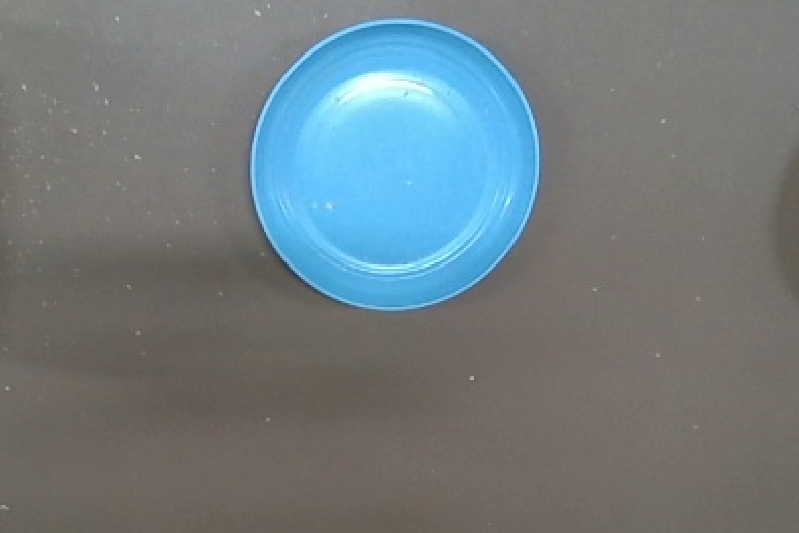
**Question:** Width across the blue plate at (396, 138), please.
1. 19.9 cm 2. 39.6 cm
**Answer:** 1. 19.9 cm

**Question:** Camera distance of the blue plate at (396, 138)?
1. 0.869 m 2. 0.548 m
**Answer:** 2. 0.548 m

